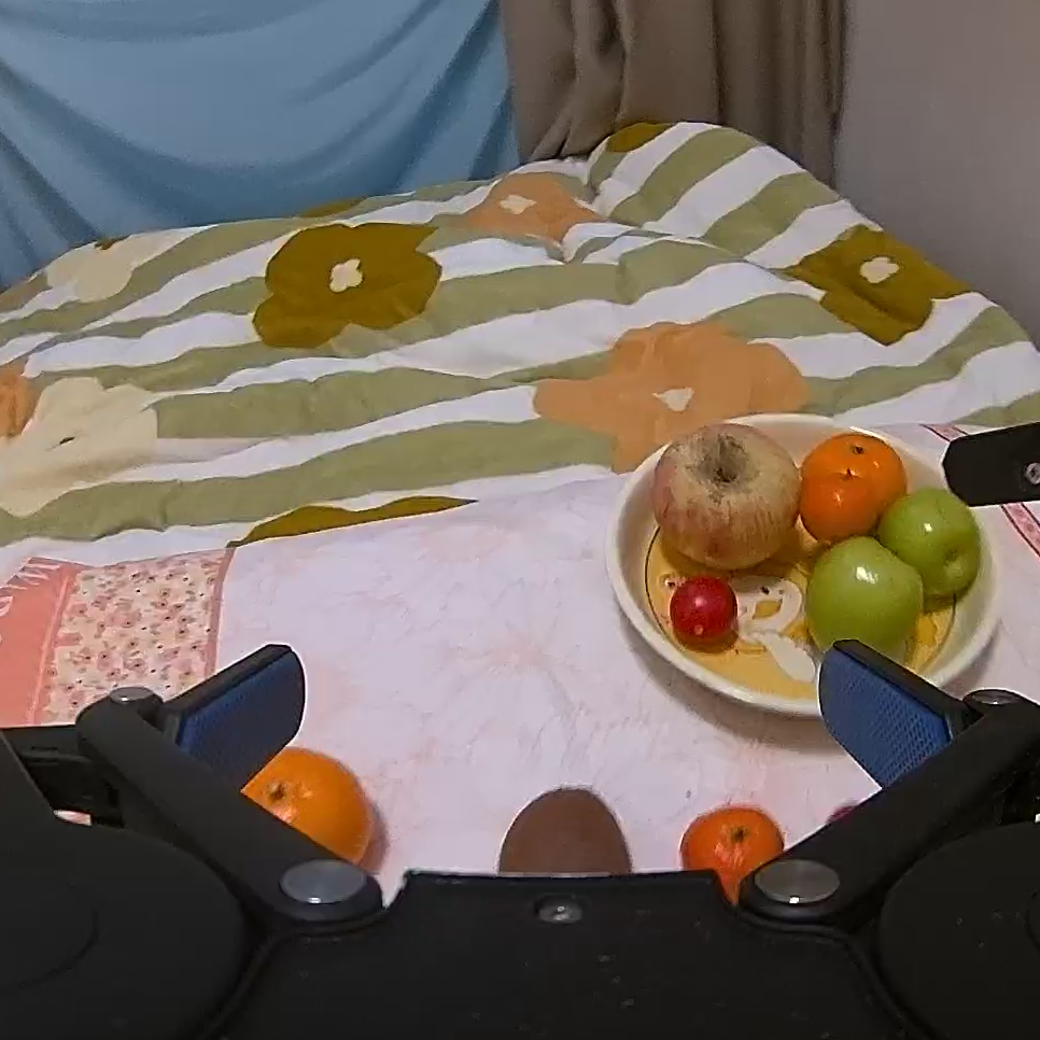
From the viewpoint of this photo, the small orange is 26.9 centimetres away.
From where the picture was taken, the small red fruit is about 35.6 centimetres away.
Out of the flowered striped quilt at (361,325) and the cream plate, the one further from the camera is the flowered striped quilt.
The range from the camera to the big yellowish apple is 36.7 centimetres.
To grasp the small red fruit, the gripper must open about 3.1 centimetres.
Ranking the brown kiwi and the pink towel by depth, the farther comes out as the pink towel.
